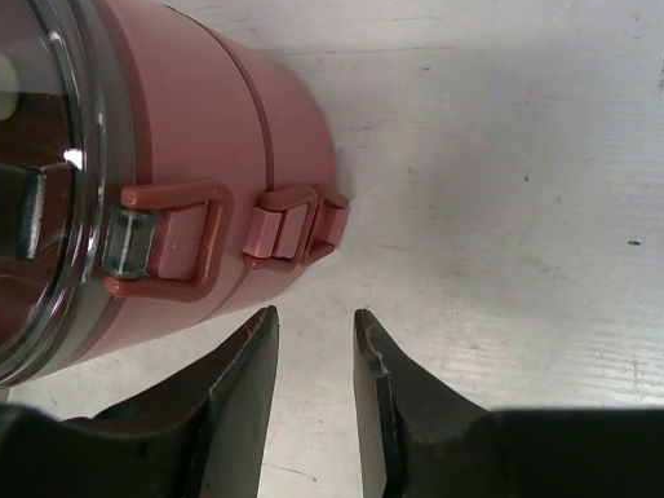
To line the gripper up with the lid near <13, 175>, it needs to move 7 centimetres left.
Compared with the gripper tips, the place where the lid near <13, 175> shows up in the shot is higher.
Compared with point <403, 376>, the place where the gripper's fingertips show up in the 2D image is higher.
